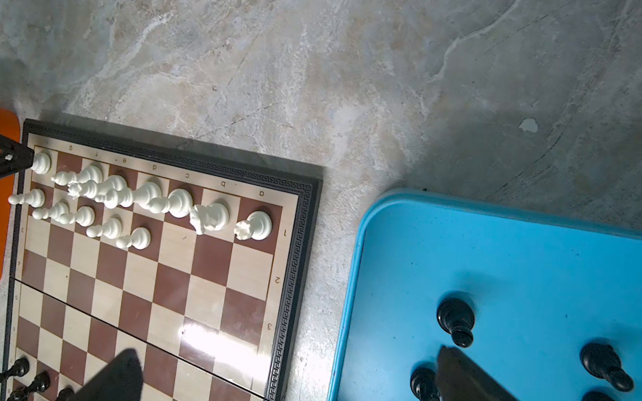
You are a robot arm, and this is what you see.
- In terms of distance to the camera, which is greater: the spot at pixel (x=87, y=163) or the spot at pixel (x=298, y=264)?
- The spot at pixel (x=87, y=163).
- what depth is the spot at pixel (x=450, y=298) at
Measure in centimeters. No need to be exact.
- 20 centimeters.
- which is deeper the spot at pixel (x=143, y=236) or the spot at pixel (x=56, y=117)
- The spot at pixel (x=56, y=117).
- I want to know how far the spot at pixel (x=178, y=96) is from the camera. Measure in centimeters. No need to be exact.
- 24 centimeters.
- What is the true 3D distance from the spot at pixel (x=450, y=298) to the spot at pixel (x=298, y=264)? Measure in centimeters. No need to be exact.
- 9 centimeters.
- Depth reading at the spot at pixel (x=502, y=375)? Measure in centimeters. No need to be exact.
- 20 centimeters.
